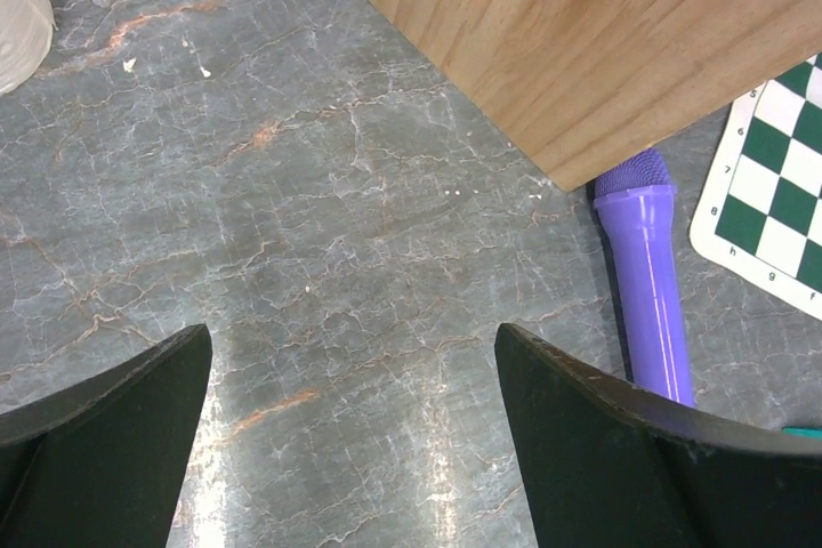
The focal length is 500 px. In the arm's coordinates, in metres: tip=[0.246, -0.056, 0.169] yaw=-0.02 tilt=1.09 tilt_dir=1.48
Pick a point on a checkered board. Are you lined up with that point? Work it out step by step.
Checkered board: at (763, 223)
Going straight down, the gripper lands at: (316, 357)
Offset right in the picture ≈ 0.339 m
Offset up in the picture ≈ 0.103 m
Picture right, in the arm's axes = (cos(yaw), sin(yaw)) = (cos(-0.02), sin(-0.02)) = (1.000, -0.020)
Picture up, in the arm's axes = (-sin(yaw), cos(yaw)) = (0.020, 1.000)
Move = offset right × picture right + offset up × picture up = 0.339 × (1.000, -0.020) + 0.103 × (0.020, 1.000) = (0.341, 0.096) m
Goal = tip + move = (0.246, -0.056) + (0.341, 0.096) = (0.587, 0.040) m
Distance to move = √(0.341² + 0.096²) = 0.354 m
Lined up (within 0.02 m)? 0.354 ≥ 0.02, so no
